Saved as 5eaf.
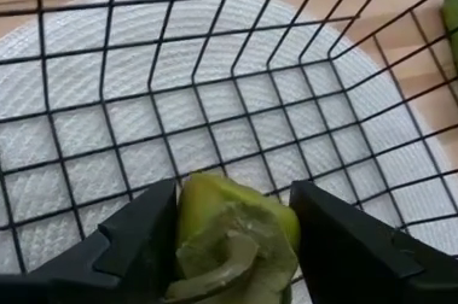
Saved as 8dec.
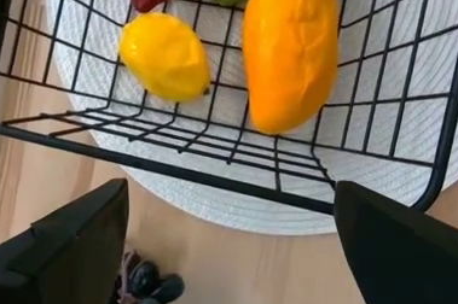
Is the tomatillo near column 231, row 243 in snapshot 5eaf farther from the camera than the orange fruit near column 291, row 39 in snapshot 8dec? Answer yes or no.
No.
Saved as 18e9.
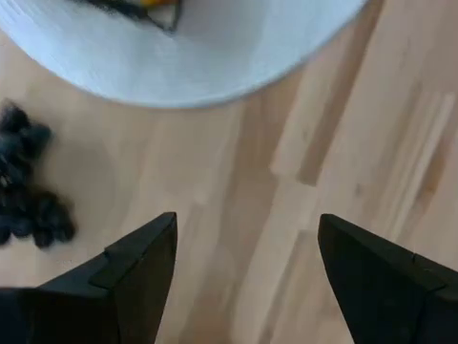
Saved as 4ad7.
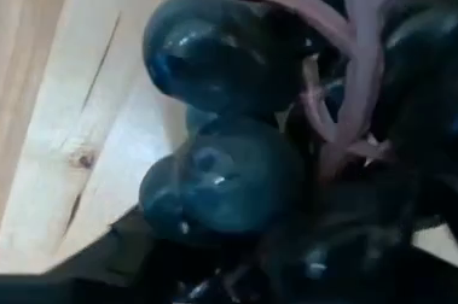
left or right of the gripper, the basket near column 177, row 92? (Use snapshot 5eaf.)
Left.
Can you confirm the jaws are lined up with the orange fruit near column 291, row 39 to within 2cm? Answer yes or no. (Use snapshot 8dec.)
No.
